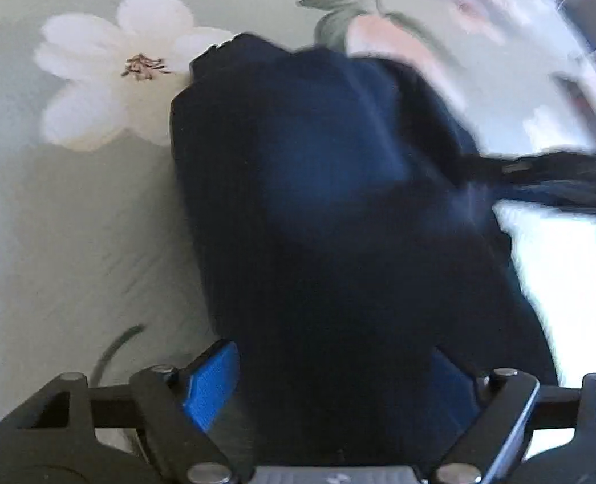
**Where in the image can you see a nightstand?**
I can't answer that: there isn't a nightstand in the photo.

**Point to a floral bedspread.**
x=25, y=196

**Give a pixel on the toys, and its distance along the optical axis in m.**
No toys in view, so I can't say.

**is there a navy blue garment here
Write 1 for yes and 0 for no.**
1

